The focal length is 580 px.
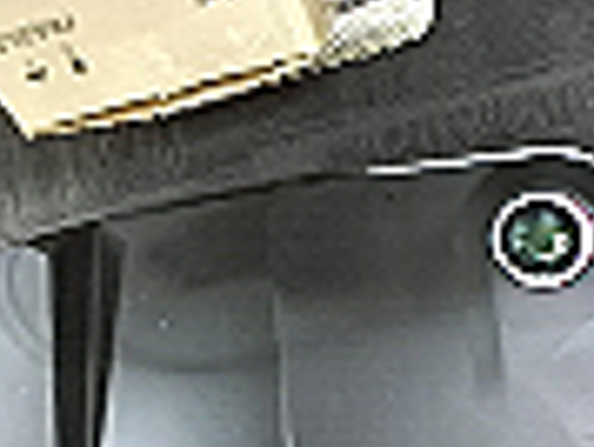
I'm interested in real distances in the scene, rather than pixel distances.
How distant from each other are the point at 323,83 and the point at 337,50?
0.08m

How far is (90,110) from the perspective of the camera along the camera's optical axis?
46.0cm

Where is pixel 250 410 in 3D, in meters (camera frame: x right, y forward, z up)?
(-0.032, 0.420, -0.133)

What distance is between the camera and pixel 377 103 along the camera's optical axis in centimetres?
63.8

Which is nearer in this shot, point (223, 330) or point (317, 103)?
point (223, 330)

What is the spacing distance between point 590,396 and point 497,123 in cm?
35.0

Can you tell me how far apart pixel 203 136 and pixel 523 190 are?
47.1 cm

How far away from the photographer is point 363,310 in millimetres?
364

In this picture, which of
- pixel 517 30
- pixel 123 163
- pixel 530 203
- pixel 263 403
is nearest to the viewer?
pixel 530 203

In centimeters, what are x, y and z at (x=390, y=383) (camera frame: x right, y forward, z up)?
(5.7, 35.4, -9.8)

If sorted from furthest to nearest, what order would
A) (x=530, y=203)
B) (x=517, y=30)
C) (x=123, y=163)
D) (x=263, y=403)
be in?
(x=123, y=163), (x=517, y=30), (x=263, y=403), (x=530, y=203)

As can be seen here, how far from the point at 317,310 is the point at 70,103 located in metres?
0.25

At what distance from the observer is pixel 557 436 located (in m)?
0.31

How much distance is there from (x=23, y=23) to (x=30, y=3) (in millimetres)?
18

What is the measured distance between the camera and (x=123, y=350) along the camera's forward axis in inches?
18.54

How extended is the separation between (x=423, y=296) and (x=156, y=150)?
490 millimetres

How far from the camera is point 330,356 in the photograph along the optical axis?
37.1 cm

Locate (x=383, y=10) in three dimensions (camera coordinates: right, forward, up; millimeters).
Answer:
(76, 501, 187)

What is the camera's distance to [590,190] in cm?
31.6

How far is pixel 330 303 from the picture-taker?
1.226ft

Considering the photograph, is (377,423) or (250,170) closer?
(377,423)

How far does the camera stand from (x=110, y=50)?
0.42 metres
